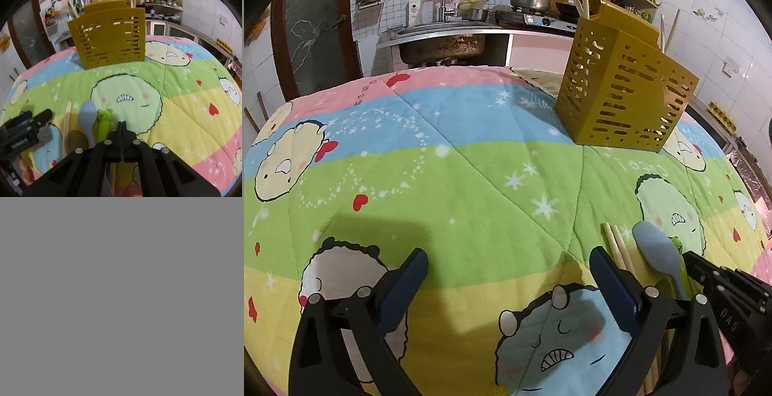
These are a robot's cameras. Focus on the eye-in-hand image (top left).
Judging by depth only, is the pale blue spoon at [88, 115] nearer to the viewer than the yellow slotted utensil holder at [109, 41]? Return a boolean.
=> true
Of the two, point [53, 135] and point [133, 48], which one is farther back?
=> point [133, 48]
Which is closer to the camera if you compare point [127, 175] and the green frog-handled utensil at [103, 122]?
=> point [127, 175]
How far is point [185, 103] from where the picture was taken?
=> approx. 12.6 cm
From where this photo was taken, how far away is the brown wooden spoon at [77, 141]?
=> approx. 10.6 cm
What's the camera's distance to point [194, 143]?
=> approx. 8.9 cm
